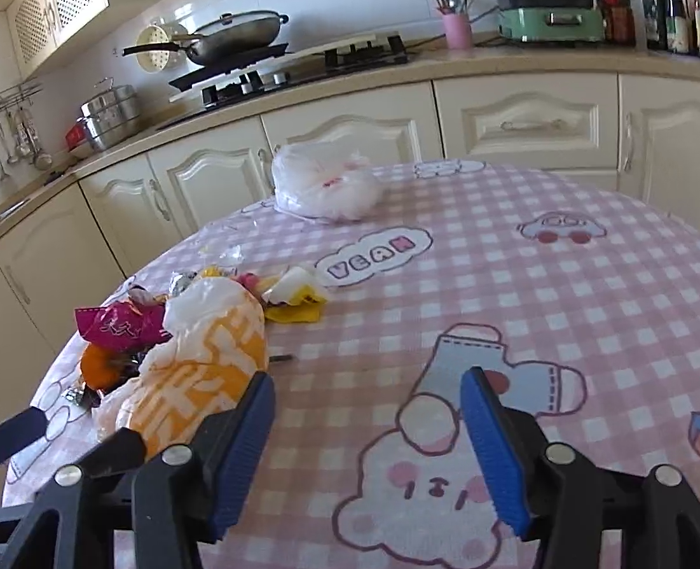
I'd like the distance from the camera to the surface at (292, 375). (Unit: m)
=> 0.217m
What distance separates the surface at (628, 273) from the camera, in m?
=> 0.206m
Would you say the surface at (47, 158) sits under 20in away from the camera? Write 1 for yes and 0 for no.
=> 0
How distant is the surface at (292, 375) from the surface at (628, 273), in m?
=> 0.219m
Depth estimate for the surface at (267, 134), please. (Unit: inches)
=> 34.4in
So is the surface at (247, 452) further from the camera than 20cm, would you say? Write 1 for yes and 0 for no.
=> 0
